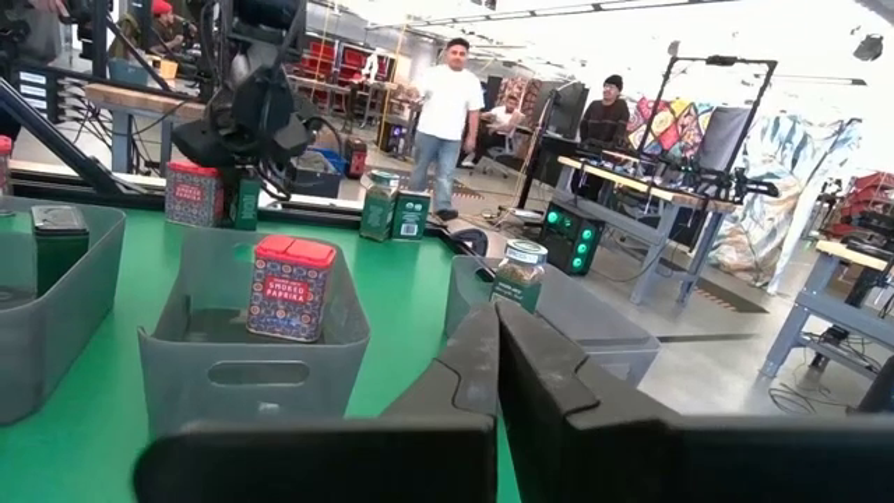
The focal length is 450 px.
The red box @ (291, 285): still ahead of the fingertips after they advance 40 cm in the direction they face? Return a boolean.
false

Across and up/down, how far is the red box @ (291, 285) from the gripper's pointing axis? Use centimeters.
left: 13.8 cm, then down: 10.3 cm

